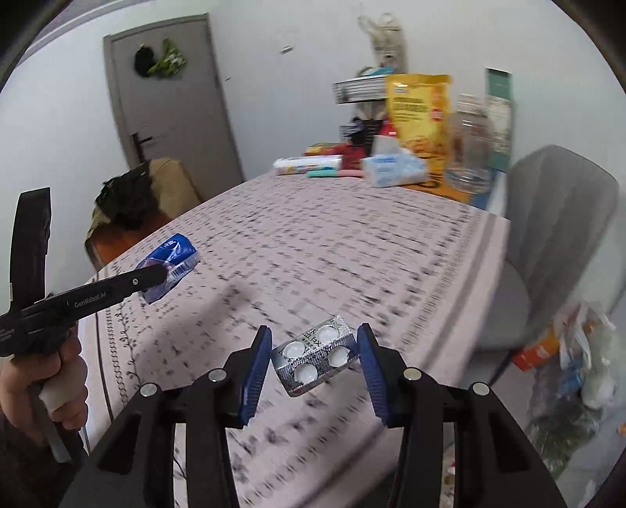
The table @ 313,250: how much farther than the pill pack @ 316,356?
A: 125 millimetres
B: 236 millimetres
B: 236 millimetres
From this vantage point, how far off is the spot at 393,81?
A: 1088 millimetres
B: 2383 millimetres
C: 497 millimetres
C: 497 millimetres
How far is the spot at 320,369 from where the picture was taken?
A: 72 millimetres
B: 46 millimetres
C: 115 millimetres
C: 115 millimetres
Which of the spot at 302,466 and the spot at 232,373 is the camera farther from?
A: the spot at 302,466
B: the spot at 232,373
A: the spot at 302,466
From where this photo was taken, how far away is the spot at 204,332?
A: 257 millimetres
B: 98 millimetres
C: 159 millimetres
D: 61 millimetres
A: 257 millimetres
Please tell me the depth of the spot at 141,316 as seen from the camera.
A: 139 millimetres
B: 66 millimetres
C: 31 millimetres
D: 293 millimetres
D: 293 millimetres
